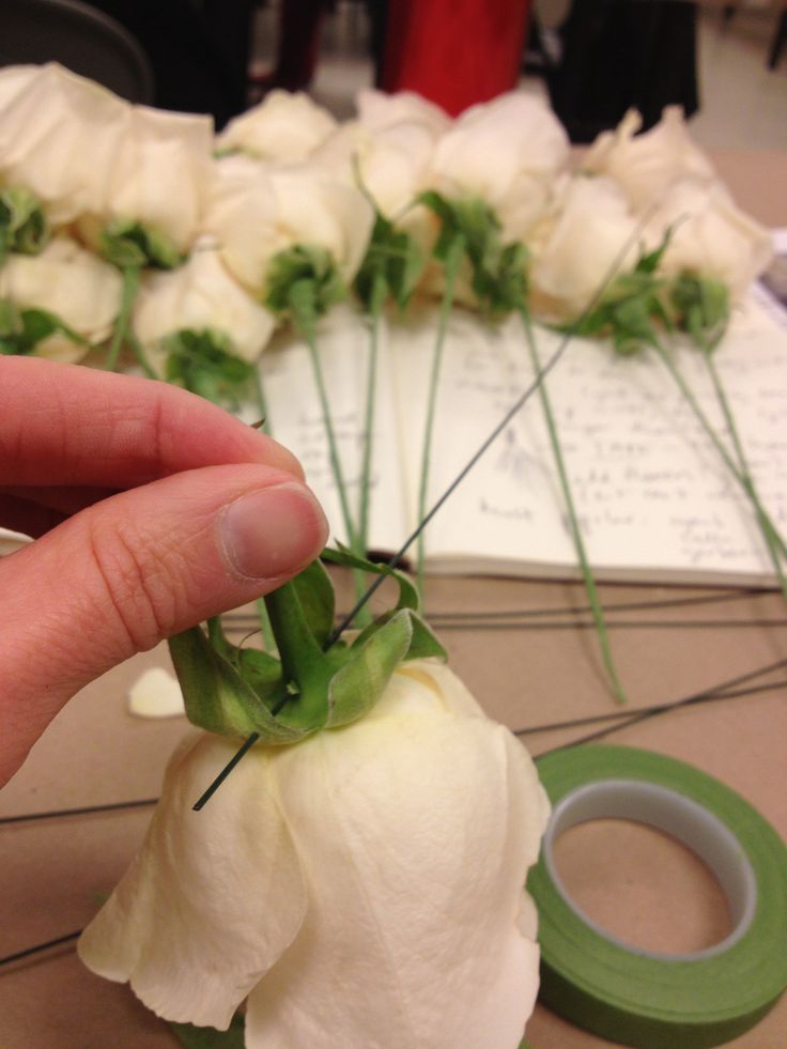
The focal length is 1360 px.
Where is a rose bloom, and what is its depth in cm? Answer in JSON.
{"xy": [342, 884], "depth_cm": 20.2}
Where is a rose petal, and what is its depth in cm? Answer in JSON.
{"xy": [202, 892], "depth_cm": 20.7}
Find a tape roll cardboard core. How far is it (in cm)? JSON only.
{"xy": [673, 824], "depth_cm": 27.8}
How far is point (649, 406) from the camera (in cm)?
40.0
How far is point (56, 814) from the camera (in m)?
0.274
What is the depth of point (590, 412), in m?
0.396
